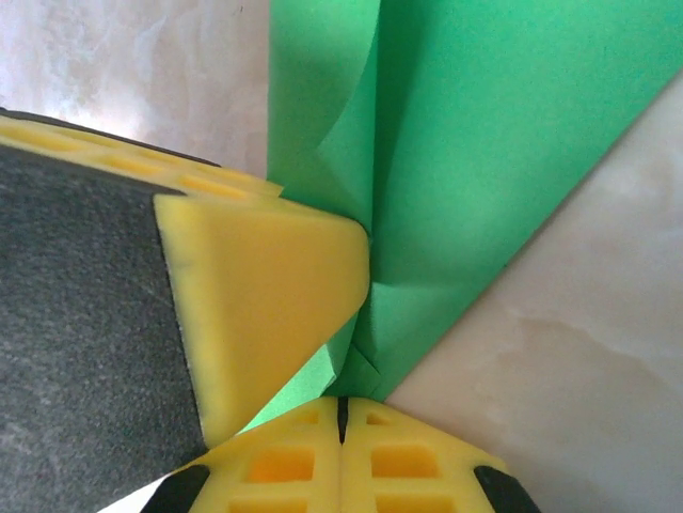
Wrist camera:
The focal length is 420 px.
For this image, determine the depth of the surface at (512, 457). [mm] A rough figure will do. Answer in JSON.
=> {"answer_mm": 70}
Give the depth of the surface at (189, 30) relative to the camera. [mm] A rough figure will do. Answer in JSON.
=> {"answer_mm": 109}
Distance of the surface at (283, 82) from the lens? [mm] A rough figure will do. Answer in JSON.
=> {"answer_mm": 80}
